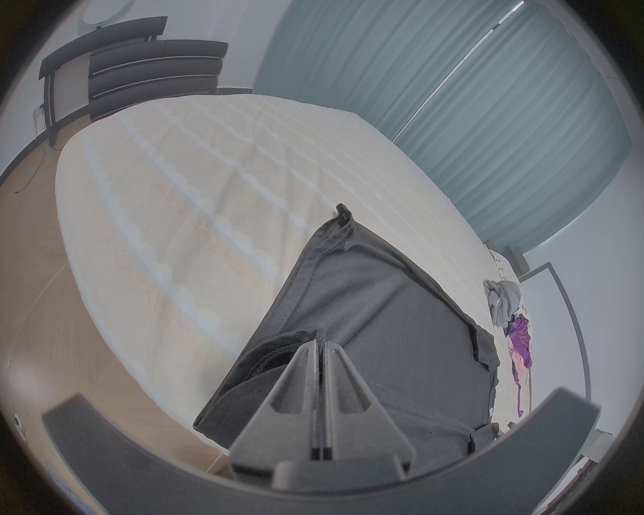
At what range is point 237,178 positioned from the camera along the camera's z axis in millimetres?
204

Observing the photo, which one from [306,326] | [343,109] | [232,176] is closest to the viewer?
[306,326]

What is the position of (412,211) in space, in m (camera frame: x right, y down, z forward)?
(0.256, -0.130, 0.444)

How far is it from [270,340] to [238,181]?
0.19m

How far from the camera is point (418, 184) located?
0.68m

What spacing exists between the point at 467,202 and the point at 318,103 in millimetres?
1638

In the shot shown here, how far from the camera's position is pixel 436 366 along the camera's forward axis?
0.674ft

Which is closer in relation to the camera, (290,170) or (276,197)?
(276,197)

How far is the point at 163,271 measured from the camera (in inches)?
4.62

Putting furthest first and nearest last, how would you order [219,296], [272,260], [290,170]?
[290,170], [272,260], [219,296]

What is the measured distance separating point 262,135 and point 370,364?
16.18 inches

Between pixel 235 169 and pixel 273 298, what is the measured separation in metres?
0.18

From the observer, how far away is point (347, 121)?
2.354 feet

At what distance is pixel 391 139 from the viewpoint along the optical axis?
4.061 ft

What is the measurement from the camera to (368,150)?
1.820ft

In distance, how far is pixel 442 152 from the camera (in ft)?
3.60

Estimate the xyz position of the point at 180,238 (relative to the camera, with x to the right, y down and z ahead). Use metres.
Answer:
(-0.132, -0.018, 0.136)

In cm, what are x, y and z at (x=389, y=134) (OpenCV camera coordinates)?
(57.6, -104.1, 121.9)

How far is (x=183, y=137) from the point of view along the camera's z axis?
0.19 metres

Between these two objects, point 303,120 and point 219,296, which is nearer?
point 219,296

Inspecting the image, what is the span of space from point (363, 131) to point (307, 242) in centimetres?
82.6

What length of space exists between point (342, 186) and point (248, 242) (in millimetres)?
222

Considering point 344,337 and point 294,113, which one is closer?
point 344,337
